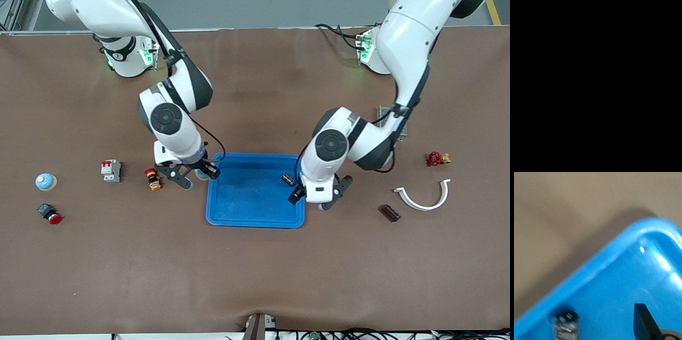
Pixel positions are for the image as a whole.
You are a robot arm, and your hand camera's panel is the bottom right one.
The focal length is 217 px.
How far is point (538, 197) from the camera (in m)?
0.241
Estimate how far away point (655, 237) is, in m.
0.234
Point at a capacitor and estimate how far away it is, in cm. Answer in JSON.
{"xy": [566, 334], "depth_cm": 23.2}
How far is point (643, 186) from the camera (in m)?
0.238
